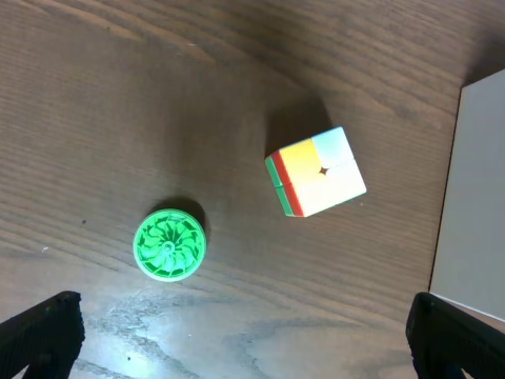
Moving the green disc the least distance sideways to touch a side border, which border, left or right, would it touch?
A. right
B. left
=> B
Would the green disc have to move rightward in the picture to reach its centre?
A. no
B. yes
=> B
